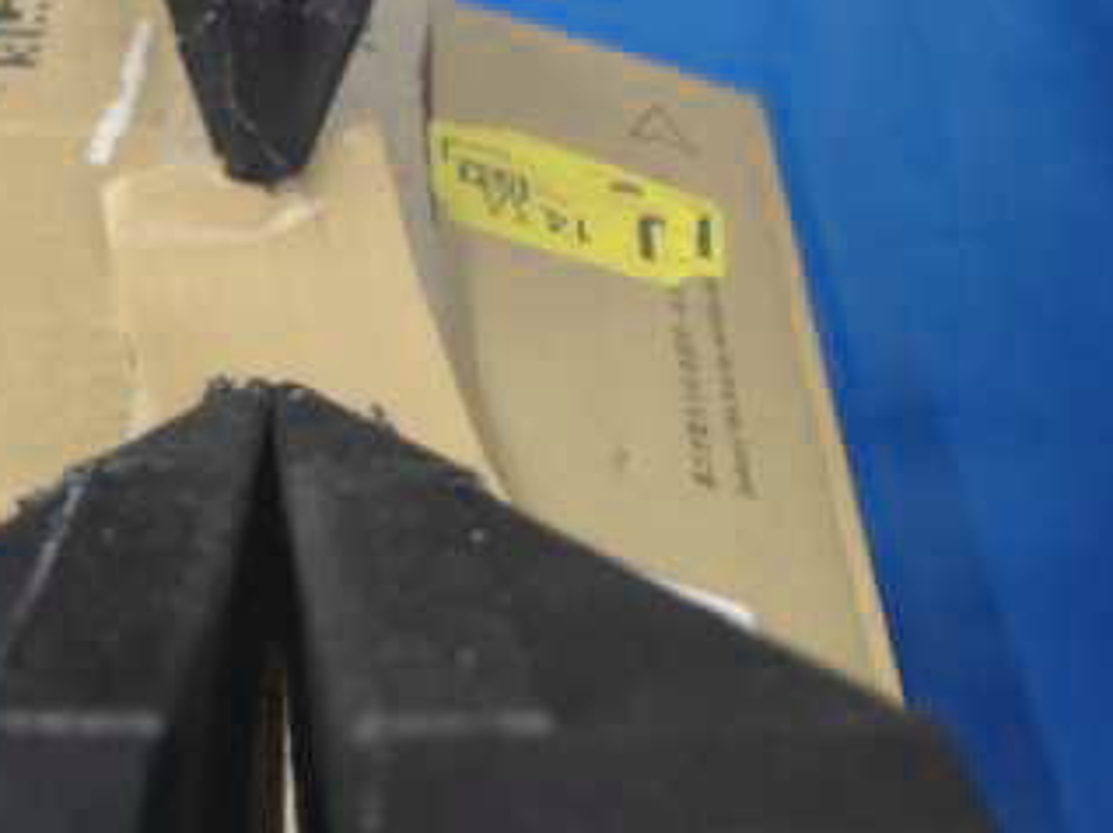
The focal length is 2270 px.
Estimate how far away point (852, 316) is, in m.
0.61
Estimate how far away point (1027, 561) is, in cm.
54.6
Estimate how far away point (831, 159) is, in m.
0.67
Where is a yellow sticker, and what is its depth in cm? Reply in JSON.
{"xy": [523, 190], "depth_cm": 43.9}
